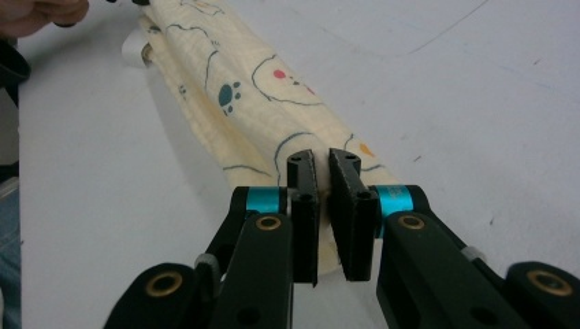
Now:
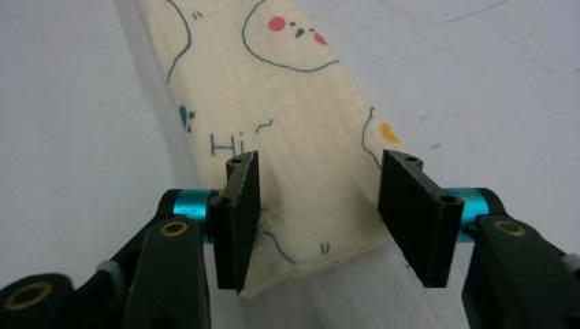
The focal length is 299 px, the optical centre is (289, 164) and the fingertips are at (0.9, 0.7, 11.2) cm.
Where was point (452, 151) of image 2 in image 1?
[431, 160]
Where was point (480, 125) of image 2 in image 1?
[454, 132]
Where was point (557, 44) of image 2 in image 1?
[513, 45]
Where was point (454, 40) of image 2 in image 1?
[420, 66]
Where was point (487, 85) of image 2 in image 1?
[455, 96]
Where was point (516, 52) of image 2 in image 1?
[477, 62]
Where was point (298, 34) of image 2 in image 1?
[295, 83]
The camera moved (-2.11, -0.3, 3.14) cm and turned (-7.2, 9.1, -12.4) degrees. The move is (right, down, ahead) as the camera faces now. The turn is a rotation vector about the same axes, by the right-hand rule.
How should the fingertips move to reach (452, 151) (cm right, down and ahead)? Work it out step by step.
Match in image 1: (431, 160)
Lens distortion: small
With the camera's turn undone = (431, 160) rotated by (7.2, -9.1, 12.4) degrees = (379, 148)
Shift in x = 379 - 452 = -73 px
Pixels from centre = 379 - 289 = 90 px
Depth = (focal length * move right - pixels from centre * move ahead) / shift = (299 * (-2.11) - 90 * 3.14) / (-73) = (-630.89 - 282.6) / (-73) = -913.49 / (-73) = 12.5 cm
Right of the camera = (x - centre x) * depth / focal length = (452 - 289) * 12.5 / 299 = 6.8 cm
Down from the camera = (y - centre y) * depth / focal length = (151 - 164) * 12.5 / 299 = -0.5 cm
From the fingertips = (right, down, depth) - fingertips = (6.8, -0.5, 12.5) - (0.9, 0.7, 11.2) = (5.9, -1.2, 1.3) cm
Between the fingers? no
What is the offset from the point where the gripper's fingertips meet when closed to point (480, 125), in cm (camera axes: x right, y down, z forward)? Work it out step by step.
Match in image 1: (454, 132)
Lens distortion: small
With the camera's turn undone = (454, 132) rotated by (7.2, -9.1, 12.4) degrees = (405, 127)
Shift in x = 405 - 480 = -75 px
Pixels from centre = 405 - 289 = 116 px
Depth = (focal length * move right - pixels from centre * move ahead) / shift = (299 * (-2.11) - 116 * 3.14) / (-75) = (-630.89 - 364.24) / (-75) = -995.13 / (-75) = 13.3 cm
Right of the camera = (x - centre x) * depth / focal length = (480 - 289) * 13.3 / 299 = 8.5 cm
Down from the camera = (y - centre y) * depth / focal length = (125 - 164) * 13.3 / 299 = -1.7 cm
From the fingertips = (right, down, depth) - fingertips = (8.5, -1.7, 13.3) - (0.9, 0.7, 11.2) = (7.6, -2.4, 2.1) cm
Between the fingers? no
